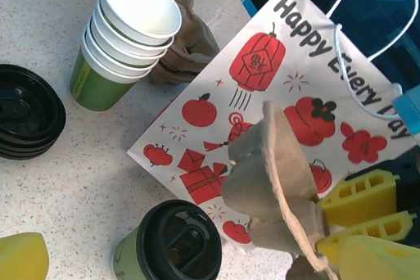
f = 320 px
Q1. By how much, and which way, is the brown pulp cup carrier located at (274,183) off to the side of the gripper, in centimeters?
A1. right: 4.3 centimeters

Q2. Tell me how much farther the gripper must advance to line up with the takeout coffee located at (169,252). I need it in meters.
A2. 0.132 meters

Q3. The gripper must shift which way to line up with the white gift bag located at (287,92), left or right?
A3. right

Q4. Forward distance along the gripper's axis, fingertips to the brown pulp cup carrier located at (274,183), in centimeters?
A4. 7.1 centimeters

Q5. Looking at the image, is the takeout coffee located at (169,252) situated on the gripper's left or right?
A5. left

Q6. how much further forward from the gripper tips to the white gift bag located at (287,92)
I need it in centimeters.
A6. 20.4 centimeters

